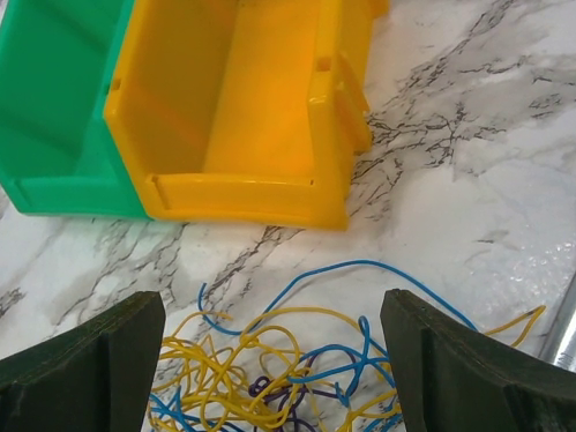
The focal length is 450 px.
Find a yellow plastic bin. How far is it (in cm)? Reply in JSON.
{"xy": [236, 108], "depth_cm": 29.5}
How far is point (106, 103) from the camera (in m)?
0.230
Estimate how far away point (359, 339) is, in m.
0.229
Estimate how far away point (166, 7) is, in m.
0.252
